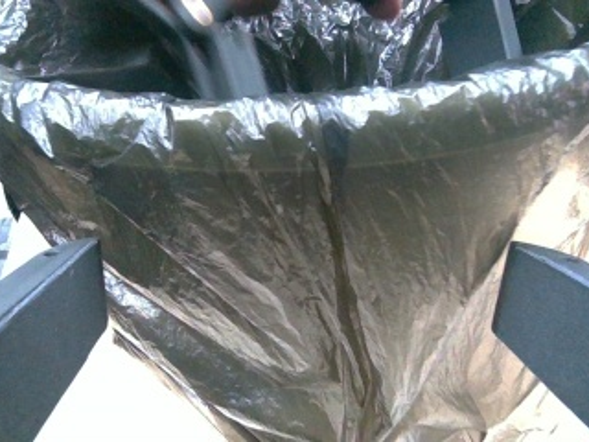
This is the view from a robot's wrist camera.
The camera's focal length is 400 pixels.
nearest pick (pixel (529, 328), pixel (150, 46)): Pixel (529, 328)
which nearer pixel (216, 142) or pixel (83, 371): Pixel (216, 142)
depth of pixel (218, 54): 9.9 cm
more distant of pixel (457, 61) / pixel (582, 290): Pixel (457, 61)
